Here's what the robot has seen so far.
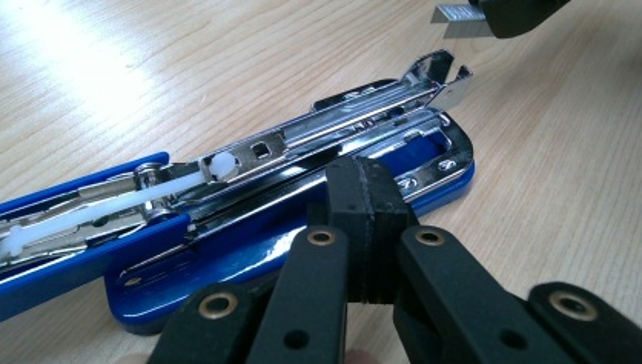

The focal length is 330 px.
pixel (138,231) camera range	8 cm
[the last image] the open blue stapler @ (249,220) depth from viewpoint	10 cm
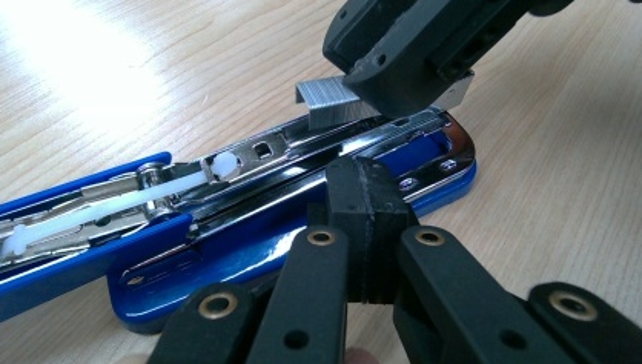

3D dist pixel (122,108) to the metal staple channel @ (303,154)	10 cm
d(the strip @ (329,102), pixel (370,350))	7 cm
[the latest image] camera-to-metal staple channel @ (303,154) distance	10 cm
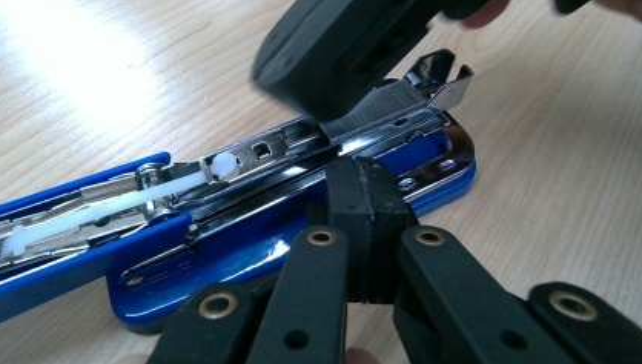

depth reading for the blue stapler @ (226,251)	10 cm
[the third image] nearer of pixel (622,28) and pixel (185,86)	pixel (185,86)
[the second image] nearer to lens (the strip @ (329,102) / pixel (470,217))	the strip @ (329,102)
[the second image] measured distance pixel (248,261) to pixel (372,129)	6 cm
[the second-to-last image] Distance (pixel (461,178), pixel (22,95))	20 cm
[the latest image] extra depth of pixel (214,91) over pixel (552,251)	4 cm
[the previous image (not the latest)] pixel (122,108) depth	15 cm
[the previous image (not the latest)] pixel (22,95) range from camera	16 cm
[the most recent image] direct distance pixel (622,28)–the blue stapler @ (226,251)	25 cm
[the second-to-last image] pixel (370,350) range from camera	10 cm
